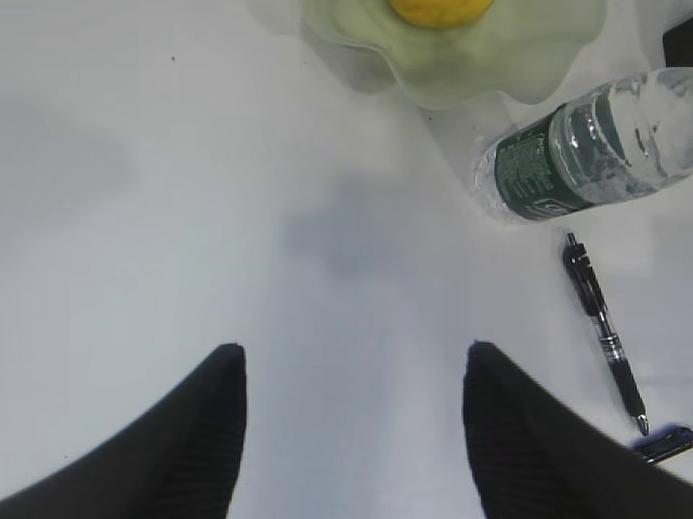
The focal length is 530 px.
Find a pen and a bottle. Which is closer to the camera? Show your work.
Pen: at (576, 260), depth ≈ 36.5 cm
Bottle: at (617, 145), depth ≈ 25.2 cm
Compare the depths: 25.2 < 36.5
Closer: bottle
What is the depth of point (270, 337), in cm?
30.2
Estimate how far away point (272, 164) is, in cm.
31.6
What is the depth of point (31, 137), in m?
0.28
